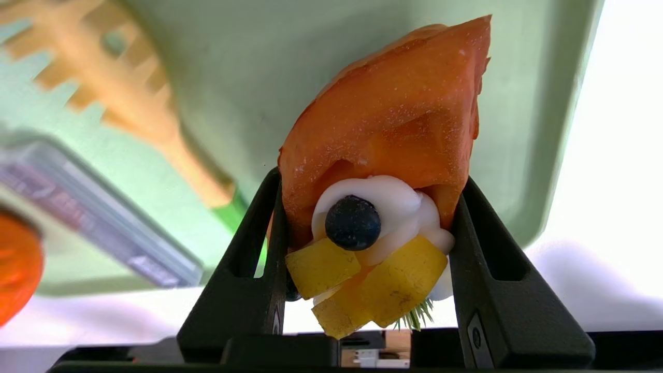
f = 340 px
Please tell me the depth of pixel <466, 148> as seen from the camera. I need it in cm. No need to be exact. 9 cm.
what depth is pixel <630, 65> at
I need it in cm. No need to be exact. 11 cm.
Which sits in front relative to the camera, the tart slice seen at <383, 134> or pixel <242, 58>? The tart slice seen at <383, 134>.
